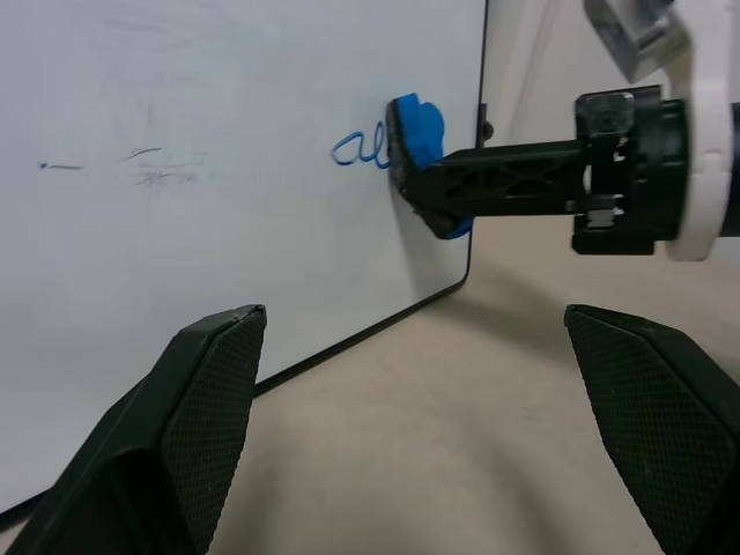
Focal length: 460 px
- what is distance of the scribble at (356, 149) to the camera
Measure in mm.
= 189
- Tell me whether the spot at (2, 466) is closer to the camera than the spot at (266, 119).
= Yes
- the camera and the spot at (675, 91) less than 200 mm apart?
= Yes
